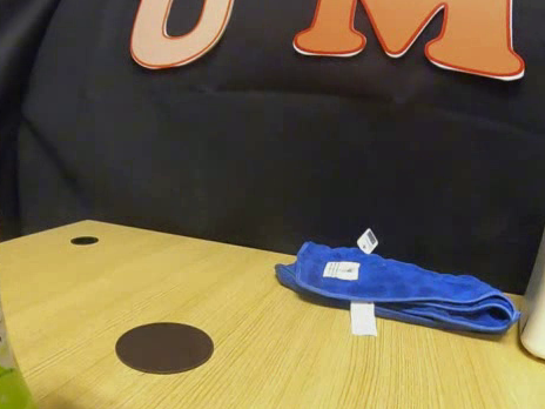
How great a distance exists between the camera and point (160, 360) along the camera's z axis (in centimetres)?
29.6

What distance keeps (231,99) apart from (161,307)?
0.41 m

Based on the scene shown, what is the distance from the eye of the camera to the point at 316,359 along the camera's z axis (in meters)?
0.32

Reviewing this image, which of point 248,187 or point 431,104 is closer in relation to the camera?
point 431,104

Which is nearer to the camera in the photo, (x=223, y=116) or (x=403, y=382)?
(x=403, y=382)

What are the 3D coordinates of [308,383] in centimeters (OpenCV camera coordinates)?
(2.7, 16.7, 27.5)

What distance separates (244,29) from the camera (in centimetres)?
60.9

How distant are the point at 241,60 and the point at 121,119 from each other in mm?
295

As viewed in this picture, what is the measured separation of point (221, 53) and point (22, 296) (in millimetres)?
543

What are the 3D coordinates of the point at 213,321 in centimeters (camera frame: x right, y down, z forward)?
(-6.8, 14.1, 38.6)

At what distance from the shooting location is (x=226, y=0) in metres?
0.61

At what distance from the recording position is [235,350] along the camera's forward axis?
0.33 m

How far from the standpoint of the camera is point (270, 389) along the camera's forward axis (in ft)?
0.86

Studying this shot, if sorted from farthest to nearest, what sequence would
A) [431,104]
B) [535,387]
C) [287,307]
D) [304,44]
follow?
[304,44] → [431,104] → [287,307] → [535,387]

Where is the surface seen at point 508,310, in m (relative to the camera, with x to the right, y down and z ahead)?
(0.272, 0.130, 0.353)

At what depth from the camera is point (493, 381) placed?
0.878 ft

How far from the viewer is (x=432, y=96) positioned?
1.634ft

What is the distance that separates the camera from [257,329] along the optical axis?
374 millimetres

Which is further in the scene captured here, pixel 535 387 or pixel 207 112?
pixel 207 112

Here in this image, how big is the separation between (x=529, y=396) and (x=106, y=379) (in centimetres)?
37.7

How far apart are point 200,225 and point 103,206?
0.891 ft

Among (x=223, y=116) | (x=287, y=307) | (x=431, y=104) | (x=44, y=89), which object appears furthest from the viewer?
(x=44, y=89)

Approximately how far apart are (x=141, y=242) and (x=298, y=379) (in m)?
0.49
